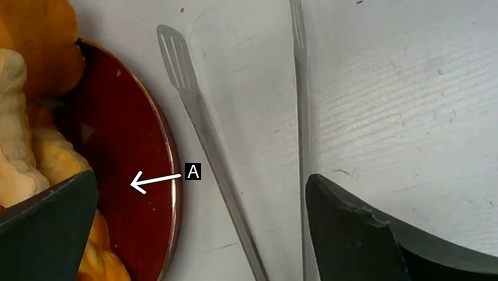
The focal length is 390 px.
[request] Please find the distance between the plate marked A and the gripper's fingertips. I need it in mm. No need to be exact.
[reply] 220 mm
